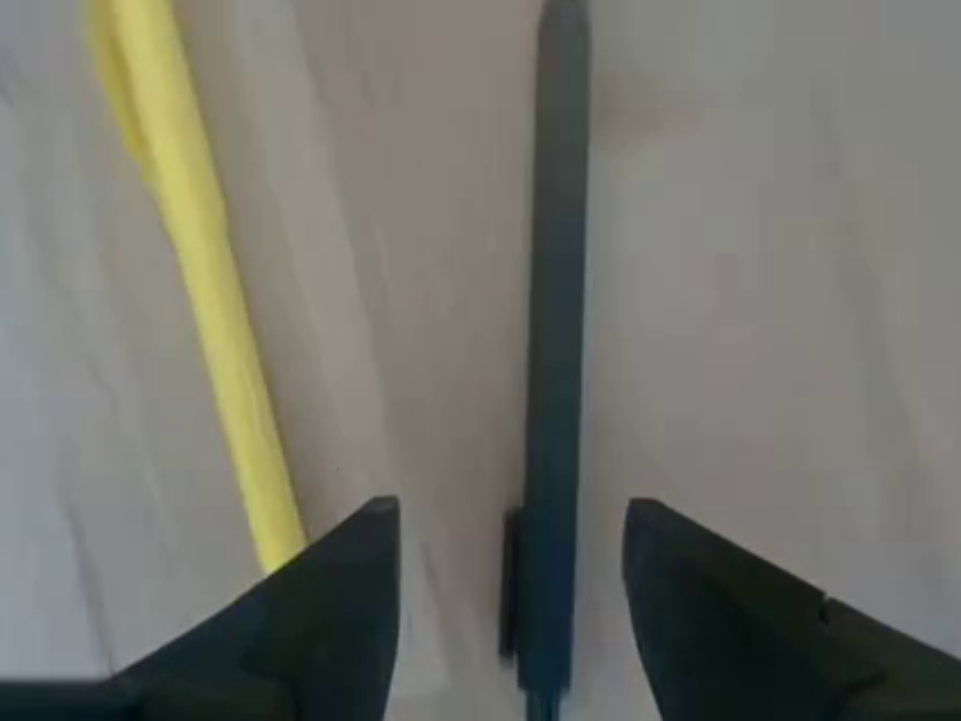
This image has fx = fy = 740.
Shove the yellow pen at (202, 274) away from the slim dark pen at (555, 340): does it go left or right in this picture?
left
For a person facing the camera, which one is on their left, the slim dark pen at (555, 340) or the yellow pen at (202, 274)?
the slim dark pen
